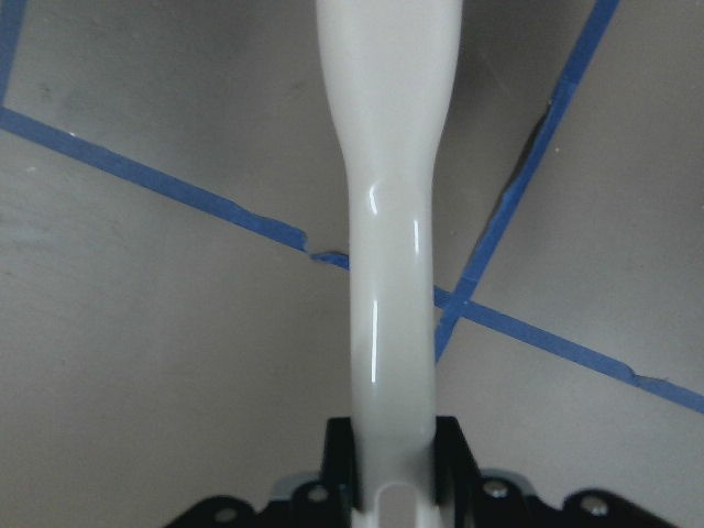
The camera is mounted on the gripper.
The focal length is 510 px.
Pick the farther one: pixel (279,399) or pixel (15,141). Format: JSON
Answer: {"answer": "pixel (279,399)"}
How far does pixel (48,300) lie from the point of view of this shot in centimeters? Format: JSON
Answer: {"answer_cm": 25.5}
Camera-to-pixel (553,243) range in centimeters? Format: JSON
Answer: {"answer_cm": 25.3}
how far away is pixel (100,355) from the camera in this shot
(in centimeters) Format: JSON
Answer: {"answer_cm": 26.4}
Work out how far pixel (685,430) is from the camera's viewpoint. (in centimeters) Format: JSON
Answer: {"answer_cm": 28.8}
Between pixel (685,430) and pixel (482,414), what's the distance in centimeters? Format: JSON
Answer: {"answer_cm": 11.9}
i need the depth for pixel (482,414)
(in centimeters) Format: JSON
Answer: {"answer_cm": 28.1}
